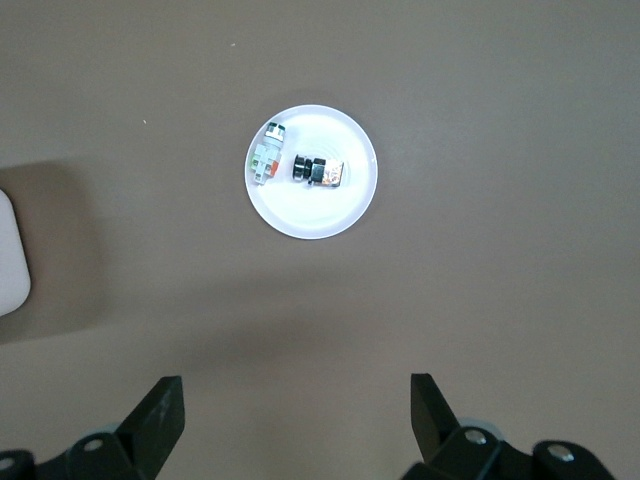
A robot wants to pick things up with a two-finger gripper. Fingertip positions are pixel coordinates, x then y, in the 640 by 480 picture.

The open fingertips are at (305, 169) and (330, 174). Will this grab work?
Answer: No

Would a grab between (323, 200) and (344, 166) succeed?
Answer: No

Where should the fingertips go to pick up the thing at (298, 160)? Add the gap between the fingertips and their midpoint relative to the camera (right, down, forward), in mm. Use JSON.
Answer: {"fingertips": [[317, 193], [320, 152]], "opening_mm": 58, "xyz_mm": [-5, -97, 546]}

